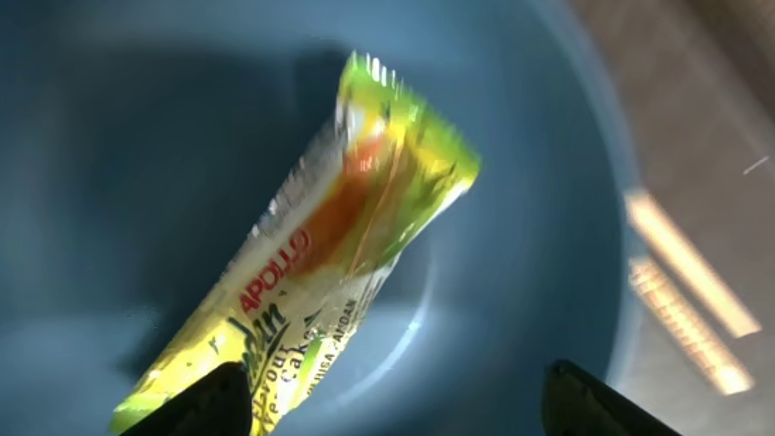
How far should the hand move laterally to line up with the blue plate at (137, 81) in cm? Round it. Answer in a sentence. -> The TCP must translate sideways to align with the blue plate at (137, 81), by 8cm left.
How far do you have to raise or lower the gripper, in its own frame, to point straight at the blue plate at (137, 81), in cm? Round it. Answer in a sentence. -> For the arm to point straight at the blue plate at (137, 81), its up/down shift in the end effector's frame is 5cm up.
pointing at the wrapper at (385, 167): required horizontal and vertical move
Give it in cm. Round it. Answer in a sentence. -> Pointing the fingers straight at the wrapper at (385, 167) calls for a shift of 0cm left and 3cm up.
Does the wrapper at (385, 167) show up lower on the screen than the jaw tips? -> No.
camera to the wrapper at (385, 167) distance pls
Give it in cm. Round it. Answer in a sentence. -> In this image, the depth of the wrapper at (385, 167) is roughly 13cm.
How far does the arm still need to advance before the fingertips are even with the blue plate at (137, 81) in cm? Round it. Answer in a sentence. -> For the fingertips to be even with the blue plate at (137, 81), the arm must advance 9cm.
